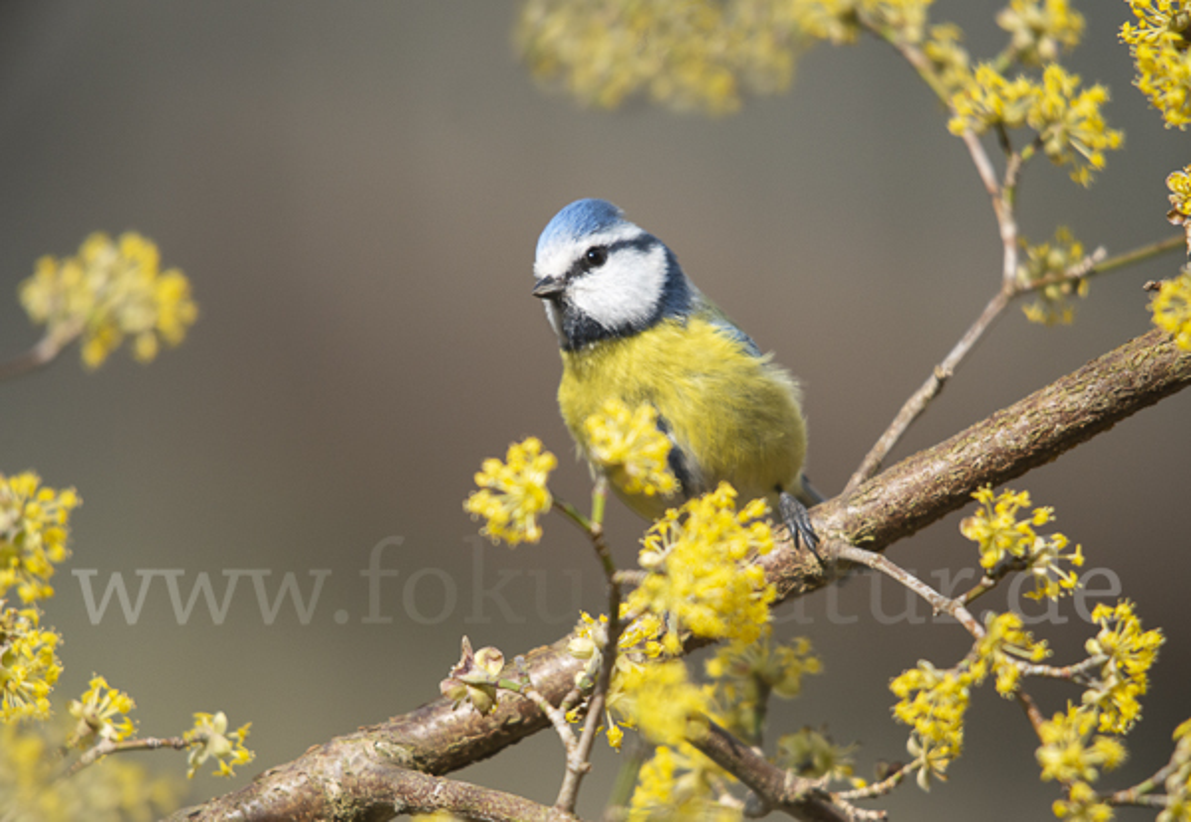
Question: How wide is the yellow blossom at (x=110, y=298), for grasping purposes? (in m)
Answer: The estimated width of the yellow blossom at (x=110, y=298) is 0.027 meters.

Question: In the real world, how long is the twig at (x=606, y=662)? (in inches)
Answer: The longest visible dimension of the twig at (x=606, y=662) is 2.4 inches.

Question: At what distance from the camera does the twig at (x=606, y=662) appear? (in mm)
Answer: The twig at (x=606, y=662) sits 237 millimeters from the camera.

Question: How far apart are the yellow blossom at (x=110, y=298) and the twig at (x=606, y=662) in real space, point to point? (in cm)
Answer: The real-world distance between the yellow blossom at (x=110, y=298) and the twig at (x=606, y=662) is approximately 12.2 centimeters.

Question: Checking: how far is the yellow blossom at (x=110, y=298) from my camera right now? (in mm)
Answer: The z-distance from the camera to the yellow blossom at (x=110, y=298) is 262 millimeters.

